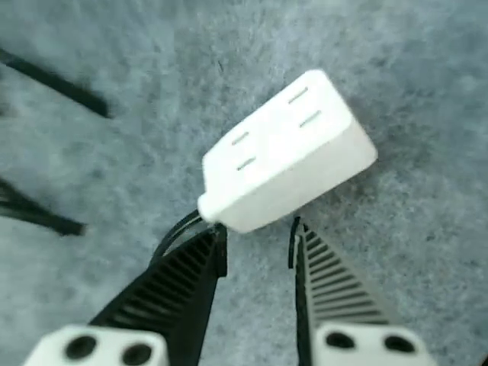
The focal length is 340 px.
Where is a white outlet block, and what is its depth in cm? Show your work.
Pixel: (282, 181)
Edge pixels: (199, 211), (350, 110)
Span in the image = √((350 - 199)² + (211 - 110)²) = 182 px
Physical span ≈ 5.5 cm
Distance = focal length · physical span / span in the image = 340 · 5.5 / 182 = 10.3 cm
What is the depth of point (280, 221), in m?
0.13
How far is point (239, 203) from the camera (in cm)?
10.5
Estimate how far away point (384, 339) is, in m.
0.07
